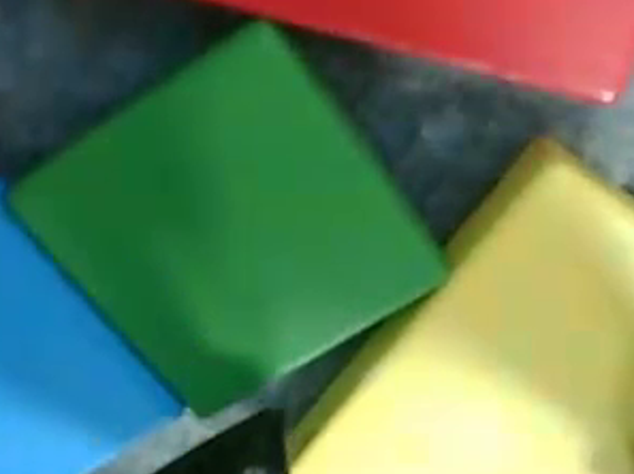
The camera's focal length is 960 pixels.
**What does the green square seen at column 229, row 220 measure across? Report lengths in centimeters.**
4 centimeters.

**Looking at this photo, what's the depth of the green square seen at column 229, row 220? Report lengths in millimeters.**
113 millimeters.

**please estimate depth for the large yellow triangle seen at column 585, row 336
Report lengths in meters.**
0.13 meters.

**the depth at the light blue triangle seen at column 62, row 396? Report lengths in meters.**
0.12 meters.

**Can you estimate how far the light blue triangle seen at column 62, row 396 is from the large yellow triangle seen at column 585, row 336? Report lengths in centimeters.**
7 centimeters.

